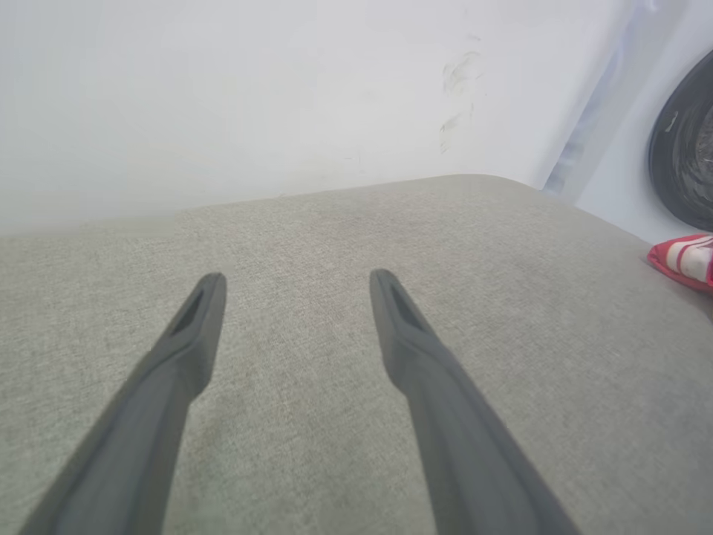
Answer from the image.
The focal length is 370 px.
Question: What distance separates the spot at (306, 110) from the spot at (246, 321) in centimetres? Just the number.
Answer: 40.1

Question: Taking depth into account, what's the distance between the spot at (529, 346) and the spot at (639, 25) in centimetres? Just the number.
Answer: 93.4

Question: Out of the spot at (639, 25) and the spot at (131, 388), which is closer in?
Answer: spot at (131, 388)

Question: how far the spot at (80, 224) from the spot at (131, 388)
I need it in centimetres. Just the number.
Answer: 46.2

